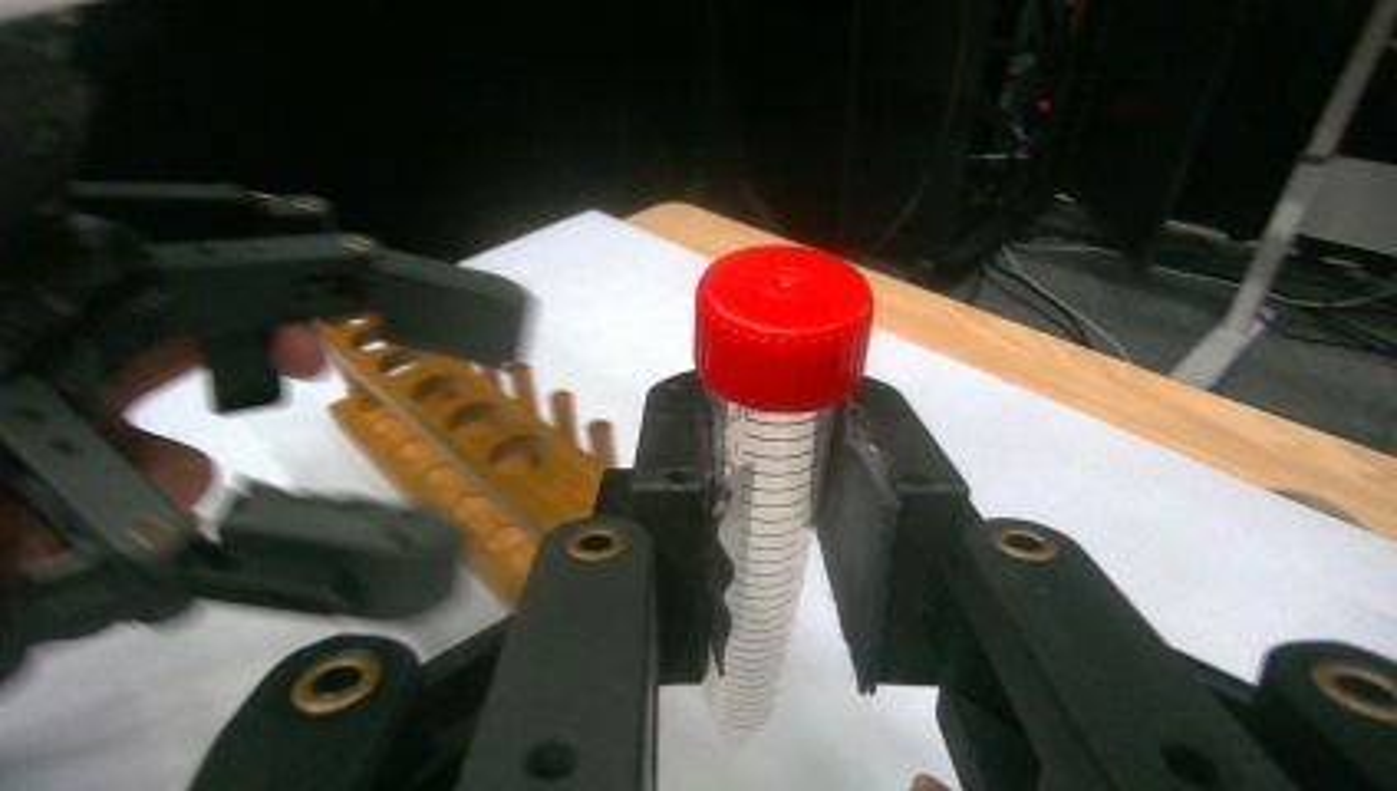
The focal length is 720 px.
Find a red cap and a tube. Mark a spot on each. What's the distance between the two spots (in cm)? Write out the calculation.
Red cap: pixel (785, 327), depth: about 7.3 cm
Tube: pixel (766, 558), depth: about 9.3 cm
Difference across the image: about 2.8 cm
Depth difference = 9.3 - 7.3 = 2.0 cm
Straight-line distance = sqrt(difference across the image^2 + depth difference^2) = sqrt(2.8^2 + 2.0^2) = 3.4 cm
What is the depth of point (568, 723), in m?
0.05
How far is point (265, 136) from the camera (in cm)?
100.4
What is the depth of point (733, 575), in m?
0.10
